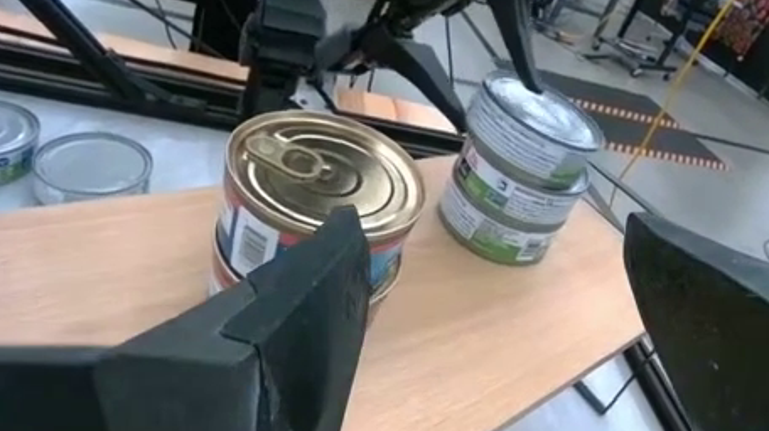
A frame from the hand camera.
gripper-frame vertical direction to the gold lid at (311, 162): down
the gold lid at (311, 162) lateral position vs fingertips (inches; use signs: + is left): 2.9
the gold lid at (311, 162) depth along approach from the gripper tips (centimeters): 11.7
